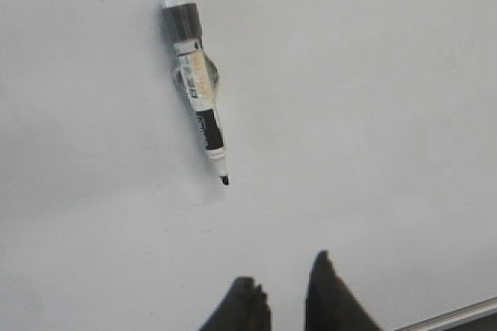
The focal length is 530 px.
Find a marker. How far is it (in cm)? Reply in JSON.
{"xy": [197, 79], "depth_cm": 35.4}
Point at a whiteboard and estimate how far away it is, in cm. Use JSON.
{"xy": [430, 119], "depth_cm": 42.7}
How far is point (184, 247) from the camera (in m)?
0.42
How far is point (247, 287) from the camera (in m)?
0.11
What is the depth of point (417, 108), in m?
0.42
